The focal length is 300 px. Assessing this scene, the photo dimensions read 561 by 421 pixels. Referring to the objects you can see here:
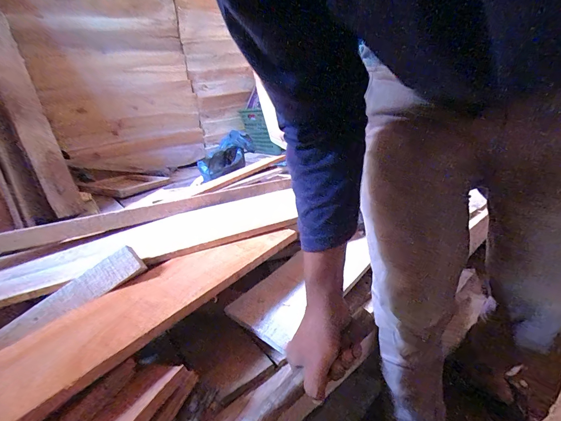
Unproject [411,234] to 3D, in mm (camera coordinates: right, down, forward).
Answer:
(198, 37, 457)

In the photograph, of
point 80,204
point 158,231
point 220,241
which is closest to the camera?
point 220,241

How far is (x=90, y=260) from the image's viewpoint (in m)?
0.528

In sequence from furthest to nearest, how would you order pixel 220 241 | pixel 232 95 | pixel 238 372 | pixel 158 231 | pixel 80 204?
pixel 232 95, pixel 80 204, pixel 158 231, pixel 220 241, pixel 238 372

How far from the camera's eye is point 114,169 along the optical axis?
6.091 feet

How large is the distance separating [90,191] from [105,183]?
0.177m

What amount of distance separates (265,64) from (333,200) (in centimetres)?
16.2

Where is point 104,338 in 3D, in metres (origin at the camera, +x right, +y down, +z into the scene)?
(-0.207, 0.150, 0.355)

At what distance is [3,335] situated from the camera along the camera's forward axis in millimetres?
391

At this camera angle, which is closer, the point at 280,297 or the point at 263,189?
the point at 280,297

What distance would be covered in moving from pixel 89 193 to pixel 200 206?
104.3 cm

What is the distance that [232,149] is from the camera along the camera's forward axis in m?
1.125

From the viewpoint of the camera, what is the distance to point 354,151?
0.353 m

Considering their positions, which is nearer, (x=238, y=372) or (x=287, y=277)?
(x=238, y=372)

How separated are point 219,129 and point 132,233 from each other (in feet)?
4.724

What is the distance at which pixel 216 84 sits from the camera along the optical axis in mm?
1773

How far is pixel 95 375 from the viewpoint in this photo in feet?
1.054

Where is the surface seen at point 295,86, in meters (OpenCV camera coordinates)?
(0.015, -0.123, 0.301)

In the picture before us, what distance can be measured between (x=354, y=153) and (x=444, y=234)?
0.691 ft

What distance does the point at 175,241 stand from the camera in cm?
65.5

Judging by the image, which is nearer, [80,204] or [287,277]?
[287,277]

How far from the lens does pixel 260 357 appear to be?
441mm

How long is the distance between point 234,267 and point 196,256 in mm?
81
